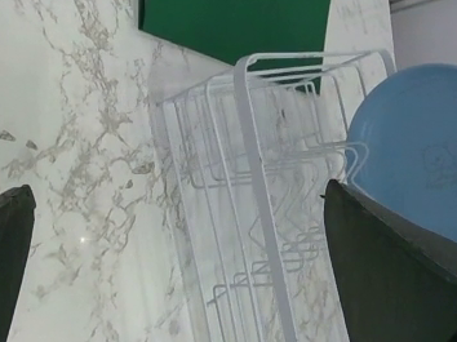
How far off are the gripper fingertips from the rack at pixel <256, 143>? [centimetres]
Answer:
21.0 cm
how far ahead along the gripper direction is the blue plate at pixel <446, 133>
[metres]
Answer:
0.227 m
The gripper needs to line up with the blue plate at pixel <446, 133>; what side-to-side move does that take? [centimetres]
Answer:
25.9 cm right
